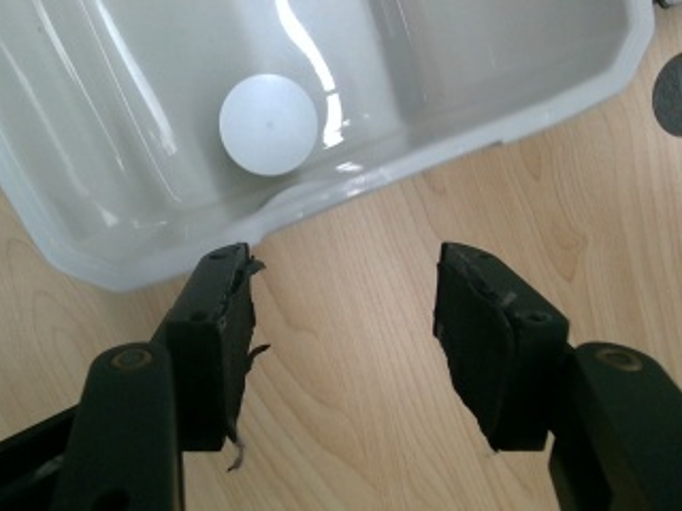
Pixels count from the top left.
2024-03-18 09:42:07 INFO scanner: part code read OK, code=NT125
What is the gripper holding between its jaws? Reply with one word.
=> Nothing
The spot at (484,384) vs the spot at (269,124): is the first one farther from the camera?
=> No
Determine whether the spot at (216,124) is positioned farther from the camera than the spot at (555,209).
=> No
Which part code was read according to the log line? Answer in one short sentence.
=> The part code read was NT125.
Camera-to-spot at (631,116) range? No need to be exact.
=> 28 cm
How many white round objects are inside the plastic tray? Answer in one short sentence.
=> There is one white round object in the tray.
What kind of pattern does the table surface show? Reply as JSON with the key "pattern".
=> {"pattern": "wood grain"}
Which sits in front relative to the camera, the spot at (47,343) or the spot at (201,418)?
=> The spot at (201,418)
